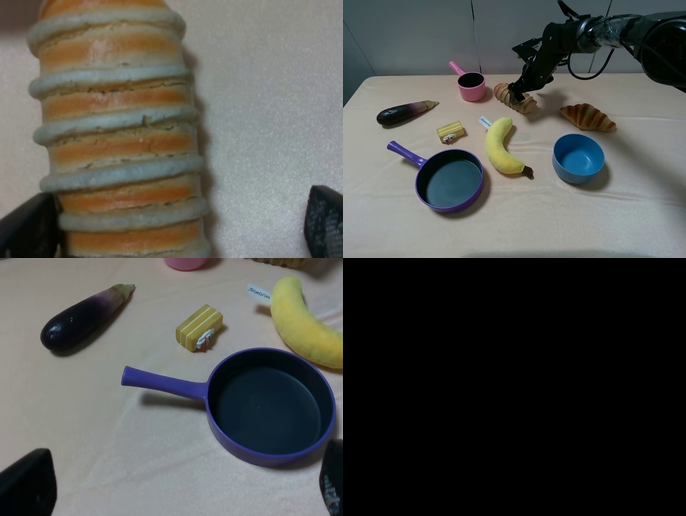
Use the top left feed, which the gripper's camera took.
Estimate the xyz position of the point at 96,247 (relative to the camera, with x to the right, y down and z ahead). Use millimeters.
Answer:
(-24, 41, 86)

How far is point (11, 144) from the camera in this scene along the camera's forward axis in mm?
147

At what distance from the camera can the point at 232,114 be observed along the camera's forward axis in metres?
0.136

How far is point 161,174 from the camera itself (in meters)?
0.085

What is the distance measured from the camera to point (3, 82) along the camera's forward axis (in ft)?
0.496

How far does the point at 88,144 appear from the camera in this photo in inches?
3.41

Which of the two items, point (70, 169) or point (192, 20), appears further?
point (192, 20)

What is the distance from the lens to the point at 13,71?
0.499ft

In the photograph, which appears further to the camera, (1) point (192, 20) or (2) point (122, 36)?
(1) point (192, 20)

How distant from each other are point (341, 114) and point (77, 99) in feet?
0.411

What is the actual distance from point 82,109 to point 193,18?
0.084 m

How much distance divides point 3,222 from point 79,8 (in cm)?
7.0

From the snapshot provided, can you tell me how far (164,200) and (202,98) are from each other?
6.5cm

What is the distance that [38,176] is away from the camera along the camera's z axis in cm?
14.5

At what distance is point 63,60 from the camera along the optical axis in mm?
91

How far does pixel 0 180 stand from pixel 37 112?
0.040 metres

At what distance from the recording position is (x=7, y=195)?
0.472 ft

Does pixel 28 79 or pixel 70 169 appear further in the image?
pixel 28 79

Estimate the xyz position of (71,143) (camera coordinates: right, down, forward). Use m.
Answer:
(-0.033, 0.008, 0.088)

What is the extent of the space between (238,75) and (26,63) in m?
0.118

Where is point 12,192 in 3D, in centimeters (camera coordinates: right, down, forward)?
(-8.5, 3.9, 14.4)
